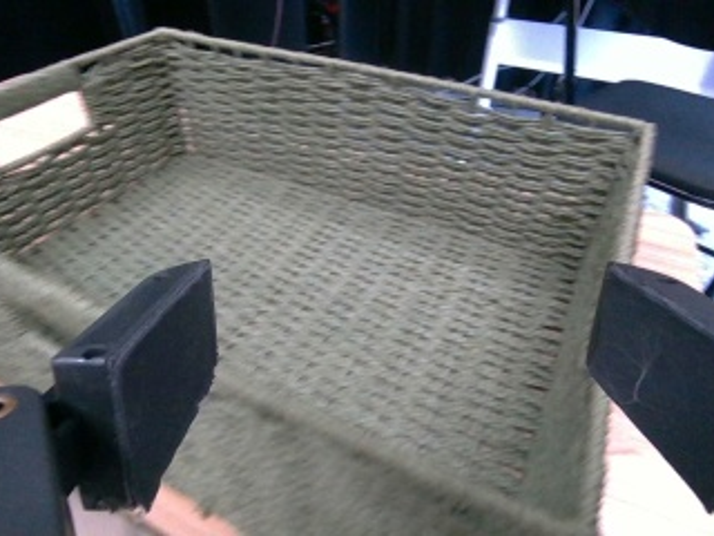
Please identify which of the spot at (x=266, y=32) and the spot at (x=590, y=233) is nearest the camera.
the spot at (x=590, y=233)
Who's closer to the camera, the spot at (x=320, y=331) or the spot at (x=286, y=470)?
the spot at (x=286, y=470)
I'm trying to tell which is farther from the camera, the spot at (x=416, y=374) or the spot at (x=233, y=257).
the spot at (x=233, y=257)
